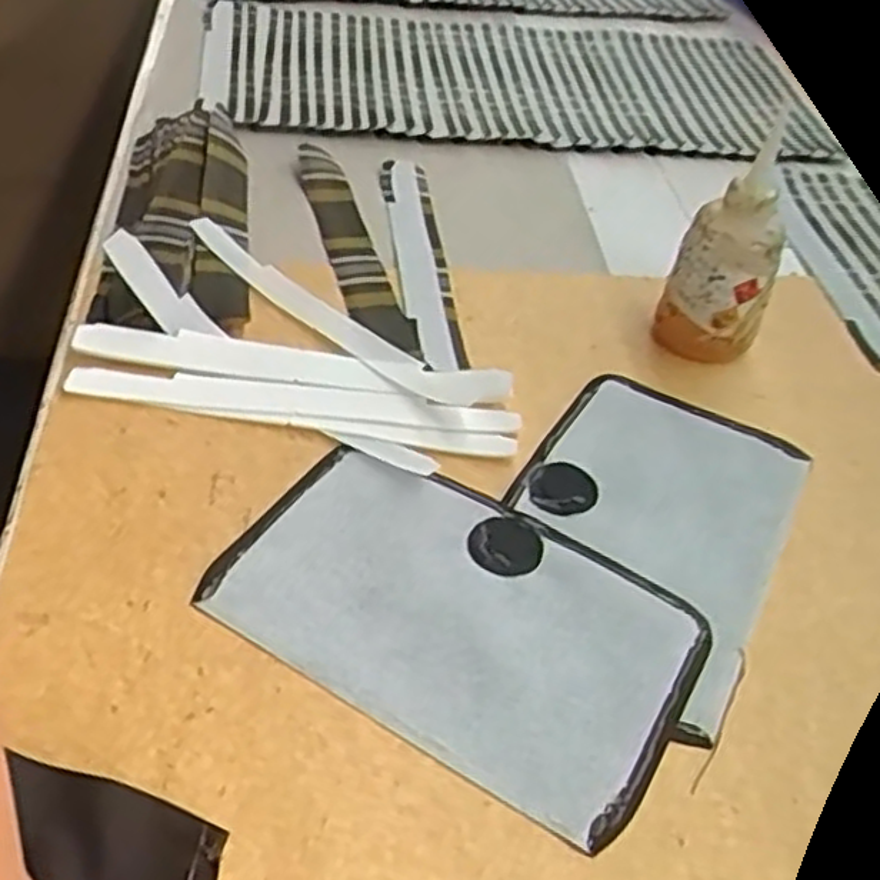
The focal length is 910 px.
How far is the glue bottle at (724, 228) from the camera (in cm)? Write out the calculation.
Edge pixels: (785, 105), (692, 360)
True span ≈ 16.7 cm
Span in pixels = √((785 - 692)² + (360 - 105)²) = 271 px
Depth = focal length · true span / span in pixels = 910 · 16.7 / 271 = 56.1 cm
